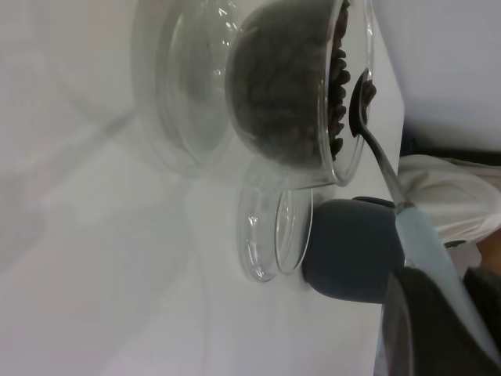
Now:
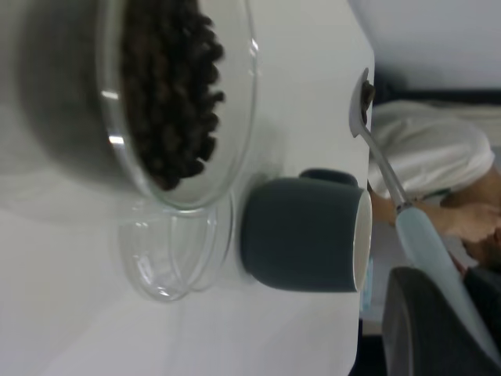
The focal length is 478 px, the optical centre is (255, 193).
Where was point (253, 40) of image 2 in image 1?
hidden
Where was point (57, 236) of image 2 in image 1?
[210, 209]
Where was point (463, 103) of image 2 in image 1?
[481, 162]
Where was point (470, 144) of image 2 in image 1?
[487, 200]
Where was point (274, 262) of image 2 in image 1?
[336, 268]
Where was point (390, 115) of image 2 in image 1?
[413, 166]
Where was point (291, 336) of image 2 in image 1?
[328, 351]
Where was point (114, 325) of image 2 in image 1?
[229, 291]
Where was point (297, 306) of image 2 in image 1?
[334, 324]
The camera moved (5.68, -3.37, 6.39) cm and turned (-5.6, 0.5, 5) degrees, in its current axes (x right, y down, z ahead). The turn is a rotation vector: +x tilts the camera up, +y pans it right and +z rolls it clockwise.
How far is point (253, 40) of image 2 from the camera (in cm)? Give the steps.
Match in image 1: hidden, so can't triangulate
Depth by eye ≈ 38.2 cm
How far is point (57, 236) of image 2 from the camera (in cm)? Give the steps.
Match in image 1: (210, 209)
Lens distortion: small
Corrected for the turn = (210, 209) rotated by (5.6, -0.5, -5) degrees = (205, 166)
Shift in x = 205 − 57 = 148 px
Pixels from centre = 205 − 255 = -50 px
Depth = (focal length × move right − pixels from centre × move ahead) ÷ shift = (478 × 5.68 − (-50) × 6.39) ÷ 148 = (2715.04 − (-319.5)) ÷ 148 = 3034.54 ÷ 148 = 20.5 cm
